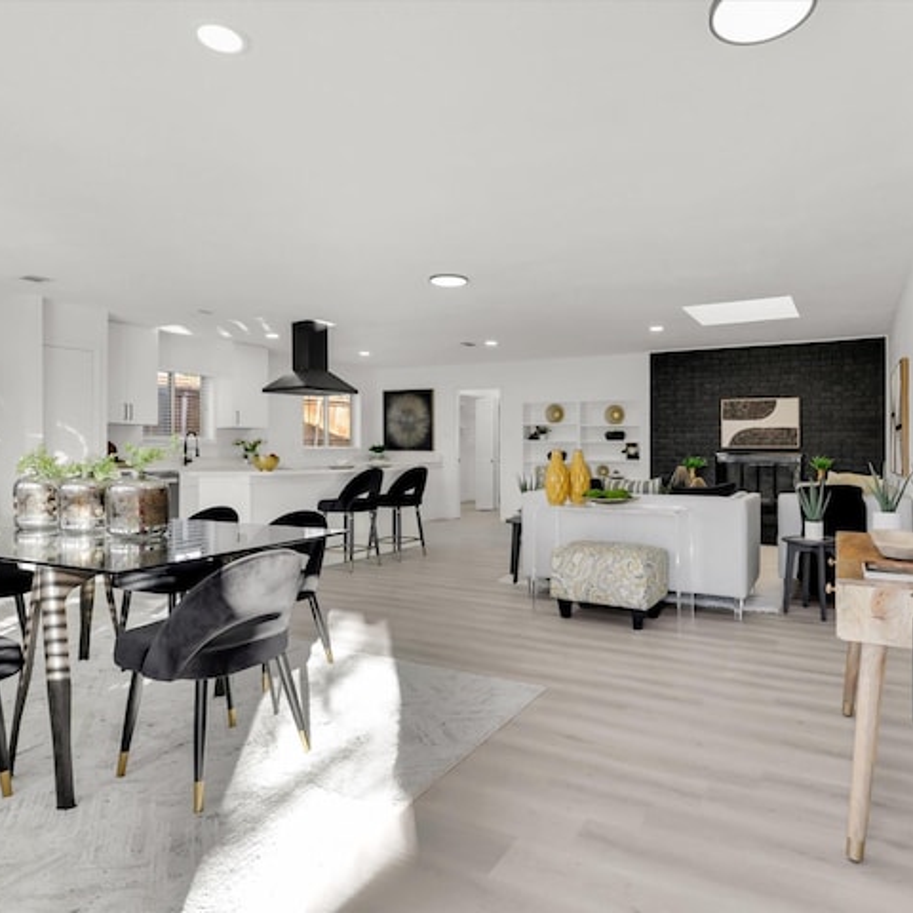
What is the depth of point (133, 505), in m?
2.559
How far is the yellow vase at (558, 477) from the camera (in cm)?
462.1
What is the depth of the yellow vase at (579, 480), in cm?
461.7
